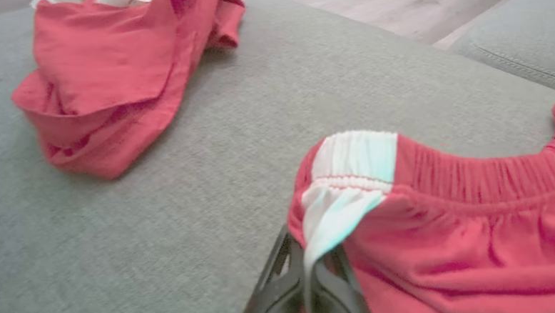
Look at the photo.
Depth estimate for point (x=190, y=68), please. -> It's about 22.2 cm away.
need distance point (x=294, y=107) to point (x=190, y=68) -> Roughly 6.5 cm.
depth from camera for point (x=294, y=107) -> Its depth is about 22.3 cm.
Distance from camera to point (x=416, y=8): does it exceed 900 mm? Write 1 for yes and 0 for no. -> 1
